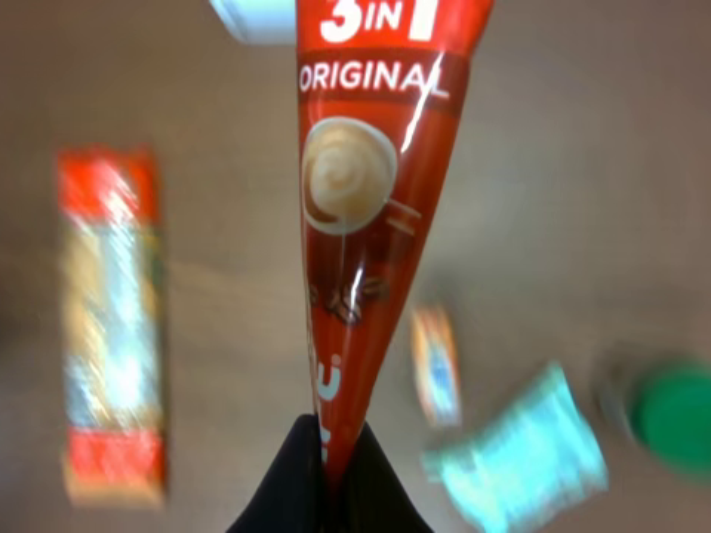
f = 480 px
Q1. What distance is the spot at (x=256, y=499) from the camera at in centimeters?
A1. 6.2cm or so.

Q2. depth from camera for the spot at (x=693, y=122)
Use centimeters.
A2. Around 37.1cm.

Q3. What's the range from the camera to the spot at (x=119, y=381) in centimeters?
A3. It's 40.1cm away.

Q4. Guess how far the spot at (x=165, y=444) is from the lens. Use centimeters.
A4. Depth: 42.9cm.

Q5. For this image, determine the depth of the spot at (x=239, y=390). Use centimeters.
A5. Roughly 42.0cm.

Q6. How far does the camera sit from the spot at (x=528, y=128) in centimeters?
A6. Approximately 38.6cm.

Q7. How far away does the spot at (x=409, y=369) sit from the point where this was shot in centimeters?
A7. That's 40.1cm.

